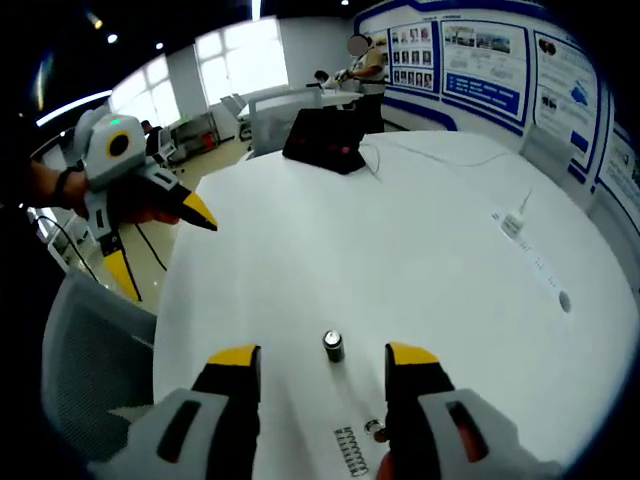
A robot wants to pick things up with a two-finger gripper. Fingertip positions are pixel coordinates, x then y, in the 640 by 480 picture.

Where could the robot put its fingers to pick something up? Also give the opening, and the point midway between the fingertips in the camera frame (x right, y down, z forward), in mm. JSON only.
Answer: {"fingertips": [[313, 353], [354, 344]], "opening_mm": 36, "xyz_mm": [9, 87, 164]}

